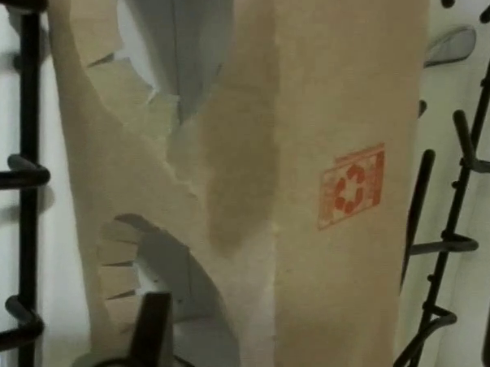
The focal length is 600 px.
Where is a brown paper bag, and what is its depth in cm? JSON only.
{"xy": [256, 179], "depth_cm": 16.3}
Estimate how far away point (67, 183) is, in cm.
23.8
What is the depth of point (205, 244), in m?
0.18
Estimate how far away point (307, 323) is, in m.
0.19
